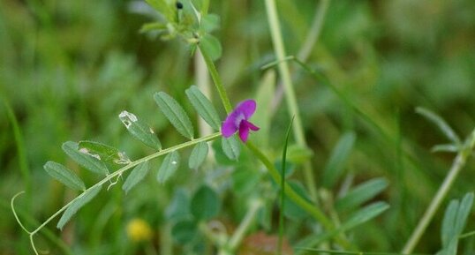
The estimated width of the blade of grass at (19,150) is 3 mm.
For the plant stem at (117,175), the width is 1 mm.
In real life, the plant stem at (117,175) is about 65 mm long.
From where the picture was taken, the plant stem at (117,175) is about 357 mm away.
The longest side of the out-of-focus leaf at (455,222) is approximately 21 mm.
